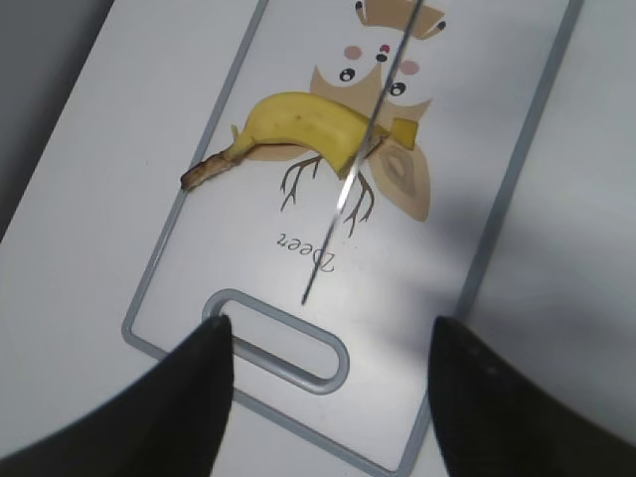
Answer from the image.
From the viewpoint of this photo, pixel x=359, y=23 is 35.2 cm away.
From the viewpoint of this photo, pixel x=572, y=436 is 7.1 cm away.
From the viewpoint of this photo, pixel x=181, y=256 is 36.3 cm away.
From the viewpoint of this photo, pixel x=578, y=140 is 30.9 cm away.
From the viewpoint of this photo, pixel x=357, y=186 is 33.6 cm away.
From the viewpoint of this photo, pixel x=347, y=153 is 31.6 cm away.
